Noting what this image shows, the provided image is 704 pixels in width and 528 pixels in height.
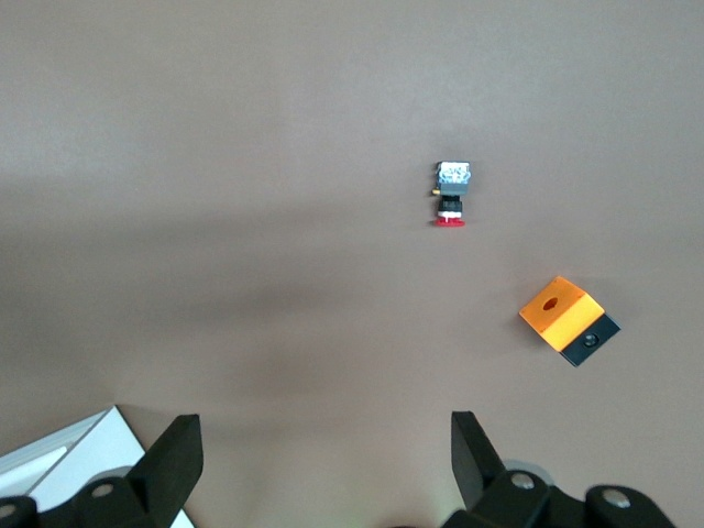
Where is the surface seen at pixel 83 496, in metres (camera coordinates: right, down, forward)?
(-0.065, 0.055, 0.100)

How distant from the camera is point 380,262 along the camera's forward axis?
0.552m

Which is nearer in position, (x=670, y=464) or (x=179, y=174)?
(x=179, y=174)

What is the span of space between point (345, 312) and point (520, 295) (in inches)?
9.16

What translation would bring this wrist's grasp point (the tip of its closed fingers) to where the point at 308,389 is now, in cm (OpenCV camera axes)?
(-5.5, 11.6, 44.0)

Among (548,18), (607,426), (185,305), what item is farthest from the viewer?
(607,426)

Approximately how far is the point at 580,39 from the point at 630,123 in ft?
0.382

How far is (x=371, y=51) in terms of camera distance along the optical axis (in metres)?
0.486

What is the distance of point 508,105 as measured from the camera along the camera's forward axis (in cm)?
49.8

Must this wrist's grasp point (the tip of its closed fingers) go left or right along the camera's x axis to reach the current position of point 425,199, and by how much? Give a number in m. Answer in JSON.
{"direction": "right", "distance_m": 0.098}

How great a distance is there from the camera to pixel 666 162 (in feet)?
1.679

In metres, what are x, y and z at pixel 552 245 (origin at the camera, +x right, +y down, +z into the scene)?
(0.253, -0.025, 0.542)

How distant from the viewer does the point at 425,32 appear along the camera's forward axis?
48.0 centimetres

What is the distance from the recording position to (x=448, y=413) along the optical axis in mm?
610

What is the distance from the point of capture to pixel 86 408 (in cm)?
61.7

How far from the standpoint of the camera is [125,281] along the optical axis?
22.27 inches

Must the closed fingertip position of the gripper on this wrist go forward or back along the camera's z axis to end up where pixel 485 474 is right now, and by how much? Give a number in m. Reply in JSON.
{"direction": "back", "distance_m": 0.050}

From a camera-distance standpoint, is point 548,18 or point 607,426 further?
point 607,426

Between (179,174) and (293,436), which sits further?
(293,436)

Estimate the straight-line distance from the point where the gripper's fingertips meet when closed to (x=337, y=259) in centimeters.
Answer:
39.4

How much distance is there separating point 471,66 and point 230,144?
11.76 inches

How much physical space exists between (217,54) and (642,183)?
1.753 feet

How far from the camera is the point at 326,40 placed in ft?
1.587

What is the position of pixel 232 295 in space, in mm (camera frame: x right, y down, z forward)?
(-163, 40, 568)

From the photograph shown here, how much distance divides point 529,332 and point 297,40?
0.471 m

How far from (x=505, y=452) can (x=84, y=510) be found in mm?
639

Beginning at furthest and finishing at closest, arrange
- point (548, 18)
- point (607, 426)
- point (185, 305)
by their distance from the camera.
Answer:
1. point (607, 426)
2. point (185, 305)
3. point (548, 18)
